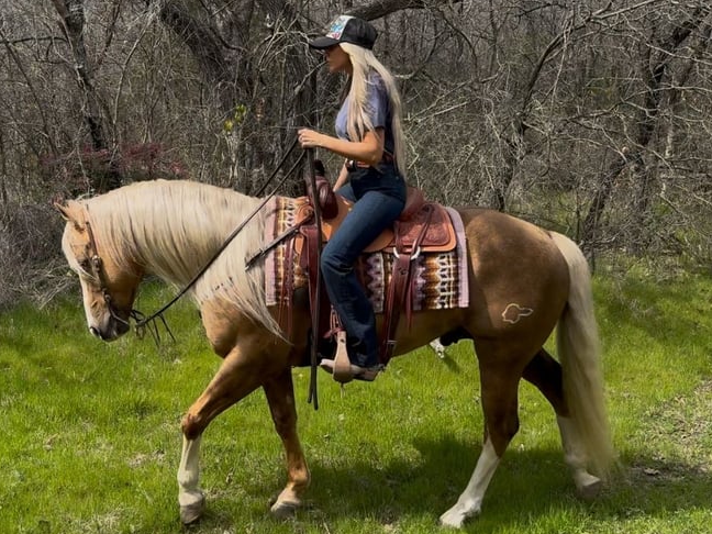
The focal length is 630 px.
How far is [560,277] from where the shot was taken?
3.57 m

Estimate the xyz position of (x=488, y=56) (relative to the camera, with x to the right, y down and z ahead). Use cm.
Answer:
(168, -268, 801)

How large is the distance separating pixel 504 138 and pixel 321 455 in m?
4.08

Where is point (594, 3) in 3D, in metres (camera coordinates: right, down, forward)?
(2.68, -2.95, 7.07)

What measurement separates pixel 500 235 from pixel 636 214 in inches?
177

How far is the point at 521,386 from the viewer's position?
17.7 feet

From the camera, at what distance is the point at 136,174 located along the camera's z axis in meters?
7.14

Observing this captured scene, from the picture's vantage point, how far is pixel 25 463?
4013mm

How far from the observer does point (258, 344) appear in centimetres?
325

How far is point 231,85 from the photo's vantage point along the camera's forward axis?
740 cm

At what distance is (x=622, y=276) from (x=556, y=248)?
436cm

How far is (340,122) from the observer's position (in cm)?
322

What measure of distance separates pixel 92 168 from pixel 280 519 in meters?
4.92

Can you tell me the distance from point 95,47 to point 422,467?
627cm

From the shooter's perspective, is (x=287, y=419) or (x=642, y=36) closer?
(x=287, y=419)

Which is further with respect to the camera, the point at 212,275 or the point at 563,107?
the point at 563,107

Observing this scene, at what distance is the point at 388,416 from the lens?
478 centimetres

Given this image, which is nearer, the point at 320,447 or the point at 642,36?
the point at 320,447

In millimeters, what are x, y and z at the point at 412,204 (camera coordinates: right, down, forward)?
(306, -337, 3420)

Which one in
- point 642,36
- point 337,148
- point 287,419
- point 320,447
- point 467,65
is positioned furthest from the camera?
point 467,65

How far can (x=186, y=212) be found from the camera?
327 cm

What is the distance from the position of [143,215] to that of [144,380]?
2406 mm

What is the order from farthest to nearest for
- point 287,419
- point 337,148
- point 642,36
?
1. point 642,36
2. point 287,419
3. point 337,148
